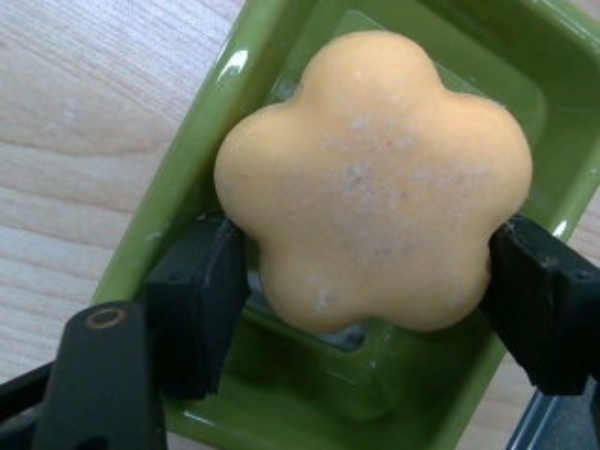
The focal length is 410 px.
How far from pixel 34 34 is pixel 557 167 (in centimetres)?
14.8

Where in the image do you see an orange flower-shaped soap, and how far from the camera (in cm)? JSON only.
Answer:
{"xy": [372, 184], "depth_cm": 7.0}

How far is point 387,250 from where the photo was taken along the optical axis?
74 millimetres

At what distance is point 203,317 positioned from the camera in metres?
0.07

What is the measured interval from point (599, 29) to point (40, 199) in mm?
155

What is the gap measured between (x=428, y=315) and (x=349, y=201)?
27 millimetres

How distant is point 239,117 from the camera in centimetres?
8.1

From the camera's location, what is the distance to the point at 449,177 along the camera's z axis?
0.07 metres

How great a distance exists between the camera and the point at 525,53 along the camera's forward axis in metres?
0.11

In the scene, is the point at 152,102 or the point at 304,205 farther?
the point at 152,102

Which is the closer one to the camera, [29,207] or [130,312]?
[130,312]

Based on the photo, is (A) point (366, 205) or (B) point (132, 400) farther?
(A) point (366, 205)

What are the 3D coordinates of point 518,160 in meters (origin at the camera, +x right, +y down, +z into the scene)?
(0.039, -0.011, 0.069)

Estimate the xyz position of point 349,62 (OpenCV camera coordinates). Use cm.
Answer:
(0.8, -2.7, 6.6)

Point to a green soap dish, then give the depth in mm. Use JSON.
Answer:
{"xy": [587, 104], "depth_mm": 105}

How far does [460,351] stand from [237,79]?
84mm

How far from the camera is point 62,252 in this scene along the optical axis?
0.12 metres

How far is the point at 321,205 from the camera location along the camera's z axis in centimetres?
7.2

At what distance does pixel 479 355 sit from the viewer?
94 millimetres
